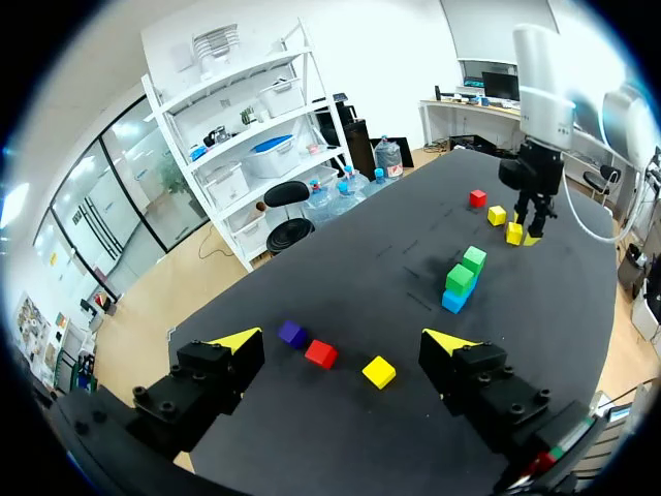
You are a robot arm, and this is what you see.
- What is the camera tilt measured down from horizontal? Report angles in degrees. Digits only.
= 39
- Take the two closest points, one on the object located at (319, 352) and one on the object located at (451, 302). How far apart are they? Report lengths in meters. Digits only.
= 0.166
